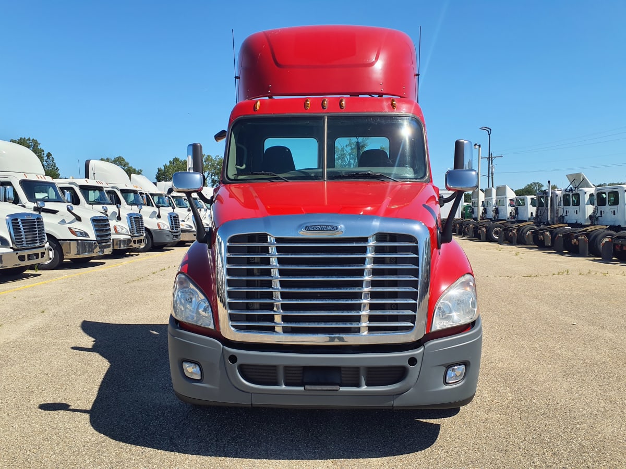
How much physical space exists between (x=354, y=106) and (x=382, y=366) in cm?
260

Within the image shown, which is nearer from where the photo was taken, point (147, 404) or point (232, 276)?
point (232, 276)

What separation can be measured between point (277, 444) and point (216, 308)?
1047 mm

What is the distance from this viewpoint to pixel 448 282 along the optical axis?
3.28m

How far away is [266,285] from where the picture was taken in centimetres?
321

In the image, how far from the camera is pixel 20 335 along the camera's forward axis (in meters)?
6.30

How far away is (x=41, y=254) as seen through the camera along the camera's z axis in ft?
36.8

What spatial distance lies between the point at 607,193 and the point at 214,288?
66.0ft

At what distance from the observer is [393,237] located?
125 inches

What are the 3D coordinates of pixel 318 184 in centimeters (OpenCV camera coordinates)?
(4, -41, 409)

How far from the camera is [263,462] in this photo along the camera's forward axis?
317 centimetres

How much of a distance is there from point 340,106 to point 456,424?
2.91m

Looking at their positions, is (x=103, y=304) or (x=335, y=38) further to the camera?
(x=103, y=304)

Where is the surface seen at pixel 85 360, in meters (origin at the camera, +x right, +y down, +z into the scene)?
(-2.41, 1.33, 5.28)

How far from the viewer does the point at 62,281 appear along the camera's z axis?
1109 centimetres

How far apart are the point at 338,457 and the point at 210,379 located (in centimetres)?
98

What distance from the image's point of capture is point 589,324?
22.7ft

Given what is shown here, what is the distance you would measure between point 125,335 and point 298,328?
3.88m

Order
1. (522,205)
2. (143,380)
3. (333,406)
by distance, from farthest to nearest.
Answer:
(522,205), (143,380), (333,406)

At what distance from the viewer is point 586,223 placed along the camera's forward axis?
20734 millimetres

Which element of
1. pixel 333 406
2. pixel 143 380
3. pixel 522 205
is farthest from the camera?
pixel 522 205

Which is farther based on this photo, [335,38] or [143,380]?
[335,38]

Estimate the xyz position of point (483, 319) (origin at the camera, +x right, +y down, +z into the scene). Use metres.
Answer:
(2.49, 1.24, 7.26)
